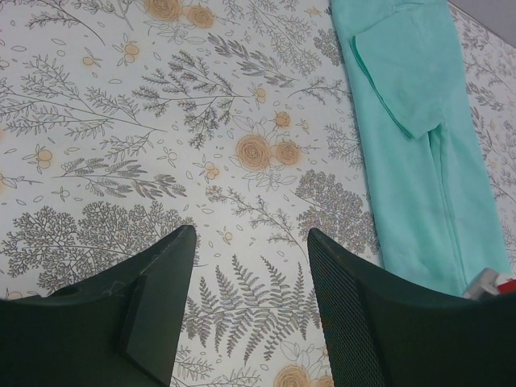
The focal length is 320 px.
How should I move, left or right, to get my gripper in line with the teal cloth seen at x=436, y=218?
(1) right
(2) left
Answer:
1
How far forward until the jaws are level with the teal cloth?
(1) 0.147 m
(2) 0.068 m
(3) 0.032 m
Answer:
1
